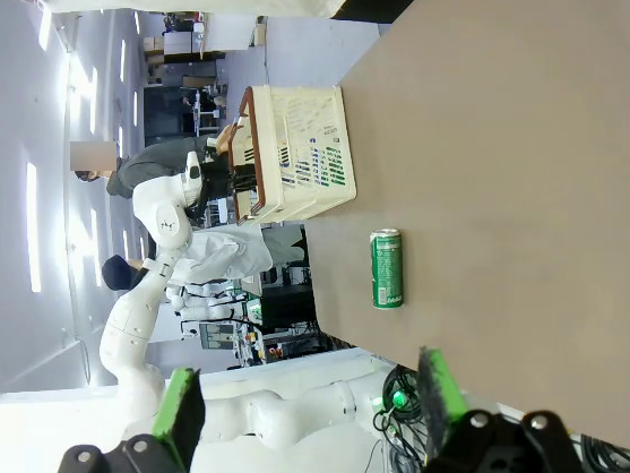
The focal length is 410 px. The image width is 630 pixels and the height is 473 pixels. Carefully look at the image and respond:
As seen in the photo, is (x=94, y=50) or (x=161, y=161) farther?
(x=94, y=50)

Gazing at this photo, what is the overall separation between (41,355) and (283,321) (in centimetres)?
198.6

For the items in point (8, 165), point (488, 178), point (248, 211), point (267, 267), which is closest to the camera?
point (488, 178)

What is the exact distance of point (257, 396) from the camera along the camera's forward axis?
3.119 feet

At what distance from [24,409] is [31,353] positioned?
1.125 m

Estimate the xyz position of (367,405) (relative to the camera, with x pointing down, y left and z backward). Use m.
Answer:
(0.420, -0.130, -0.957)

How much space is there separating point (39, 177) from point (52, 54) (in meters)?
1.329

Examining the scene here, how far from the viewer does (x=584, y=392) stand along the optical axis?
33.6 cm

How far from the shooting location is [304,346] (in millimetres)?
3622

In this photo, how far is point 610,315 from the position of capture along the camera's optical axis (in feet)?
1.014

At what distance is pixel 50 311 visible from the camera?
2958mm

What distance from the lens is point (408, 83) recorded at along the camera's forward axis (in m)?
0.604

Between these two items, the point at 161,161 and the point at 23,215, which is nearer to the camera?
the point at 161,161

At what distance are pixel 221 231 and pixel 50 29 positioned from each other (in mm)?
3168

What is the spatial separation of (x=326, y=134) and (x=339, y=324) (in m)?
0.469

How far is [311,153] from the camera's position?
814mm

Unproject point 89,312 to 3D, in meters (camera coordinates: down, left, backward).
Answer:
(0.812, 2.466, -3.975)

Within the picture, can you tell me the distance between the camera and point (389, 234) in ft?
2.178

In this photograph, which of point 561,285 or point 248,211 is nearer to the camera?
point 561,285

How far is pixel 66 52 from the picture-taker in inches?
141.38

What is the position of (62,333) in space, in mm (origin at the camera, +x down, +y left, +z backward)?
(849, 2282, -3149)

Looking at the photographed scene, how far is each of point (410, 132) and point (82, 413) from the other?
1.862m

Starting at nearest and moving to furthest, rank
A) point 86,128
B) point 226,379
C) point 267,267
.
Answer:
1. point 226,379
2. point 267,267
3. point 86,128
